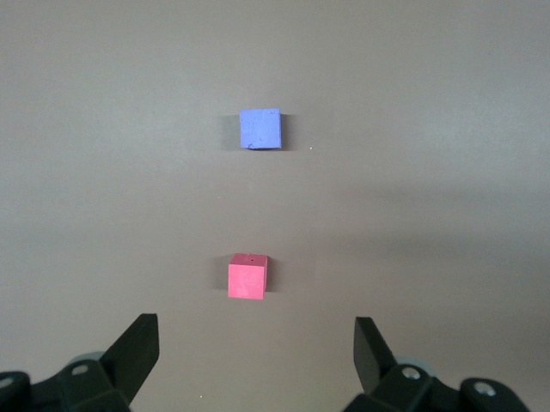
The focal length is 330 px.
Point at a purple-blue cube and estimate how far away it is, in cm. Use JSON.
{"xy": [260, 124], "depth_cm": 51.4}
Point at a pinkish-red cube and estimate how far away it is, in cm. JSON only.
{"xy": [247, 282], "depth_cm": 55.8}
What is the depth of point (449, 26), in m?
0.531
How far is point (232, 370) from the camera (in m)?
0.650
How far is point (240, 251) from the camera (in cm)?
61.1
